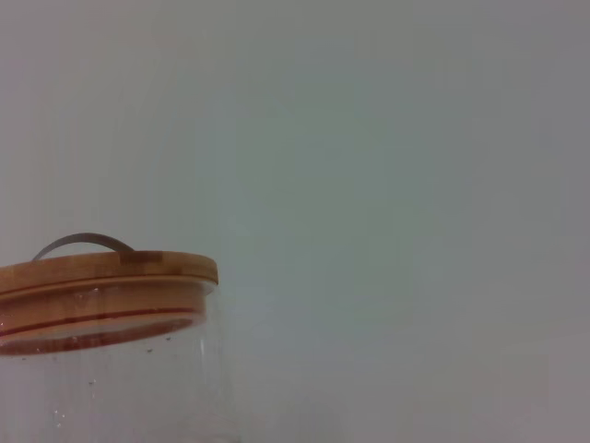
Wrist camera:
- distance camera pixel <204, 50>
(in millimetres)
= 431
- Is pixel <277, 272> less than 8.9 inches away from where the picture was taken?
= no
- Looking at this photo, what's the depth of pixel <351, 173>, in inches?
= 16.3
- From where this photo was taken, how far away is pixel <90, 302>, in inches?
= 11.3
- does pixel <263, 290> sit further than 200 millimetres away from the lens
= yes
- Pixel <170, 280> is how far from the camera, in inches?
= 12.2
